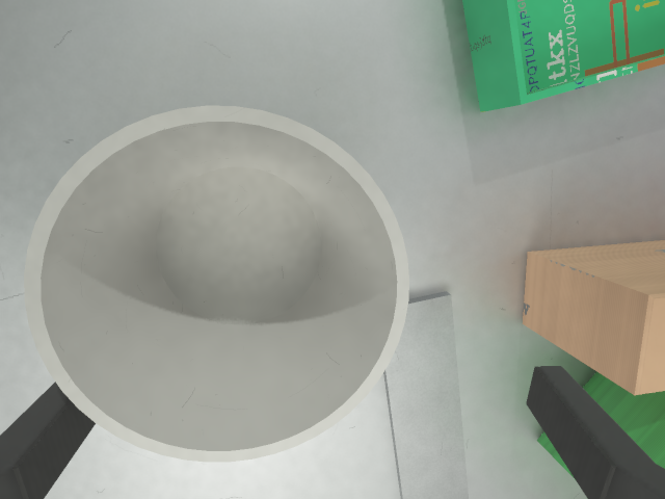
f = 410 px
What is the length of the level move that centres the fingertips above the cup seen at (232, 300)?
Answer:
0.035m
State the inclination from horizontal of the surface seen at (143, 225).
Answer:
79 degrees
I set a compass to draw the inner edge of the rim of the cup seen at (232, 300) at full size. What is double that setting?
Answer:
0.068m
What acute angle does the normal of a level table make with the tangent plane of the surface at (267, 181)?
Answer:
90 degrees
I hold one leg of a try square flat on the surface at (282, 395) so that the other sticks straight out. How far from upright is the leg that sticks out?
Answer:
79 degrees
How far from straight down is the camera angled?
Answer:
16 degrees
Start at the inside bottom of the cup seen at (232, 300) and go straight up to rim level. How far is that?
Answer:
0.047m
